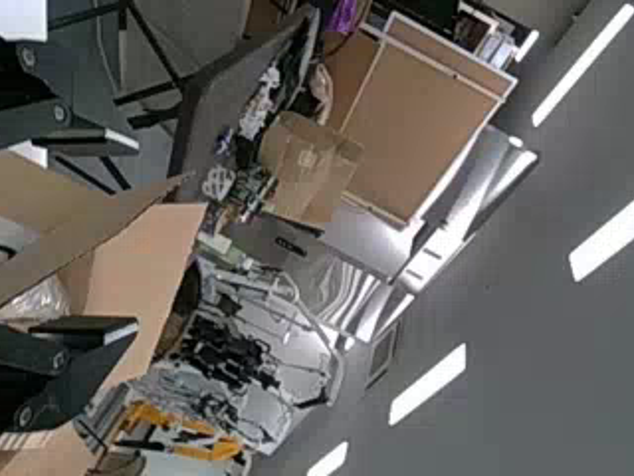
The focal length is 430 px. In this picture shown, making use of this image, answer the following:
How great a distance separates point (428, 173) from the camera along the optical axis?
323.7 centimetres

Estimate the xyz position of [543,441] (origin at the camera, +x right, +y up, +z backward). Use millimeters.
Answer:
(1237, -1110, -2321)

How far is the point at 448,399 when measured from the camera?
350.3cm

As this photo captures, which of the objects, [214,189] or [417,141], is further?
[417,141]

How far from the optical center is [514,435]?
101.33 inches

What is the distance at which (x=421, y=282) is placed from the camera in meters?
4.635

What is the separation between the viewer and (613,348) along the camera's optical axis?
2183mm

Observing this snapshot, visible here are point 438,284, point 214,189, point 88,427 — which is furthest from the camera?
point 438,284

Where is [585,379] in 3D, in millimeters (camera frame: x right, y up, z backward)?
(1428, -755, -2262)

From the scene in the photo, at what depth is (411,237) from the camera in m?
4.621

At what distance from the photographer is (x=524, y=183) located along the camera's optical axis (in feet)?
13.633

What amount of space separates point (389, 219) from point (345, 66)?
1261 millimetres

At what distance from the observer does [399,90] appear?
2.951 m

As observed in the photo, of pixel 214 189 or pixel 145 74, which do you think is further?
pixel 145 74

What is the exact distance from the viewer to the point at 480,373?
324.8 cm

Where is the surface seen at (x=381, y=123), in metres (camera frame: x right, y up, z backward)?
(0.469, 0.832, -3.122)

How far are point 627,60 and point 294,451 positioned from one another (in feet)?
23.014

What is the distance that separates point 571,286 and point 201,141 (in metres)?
2.663

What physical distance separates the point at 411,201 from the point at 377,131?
63.1cm

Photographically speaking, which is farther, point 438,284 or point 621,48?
point 438,284

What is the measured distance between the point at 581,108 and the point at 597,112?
0.970 ft

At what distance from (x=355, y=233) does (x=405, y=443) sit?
2129 millimetres

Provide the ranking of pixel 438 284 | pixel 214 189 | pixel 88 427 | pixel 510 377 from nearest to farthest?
1. pixel 214 189
2. pixel 510 377
3. pixel 88 427
4. pixel 438 284
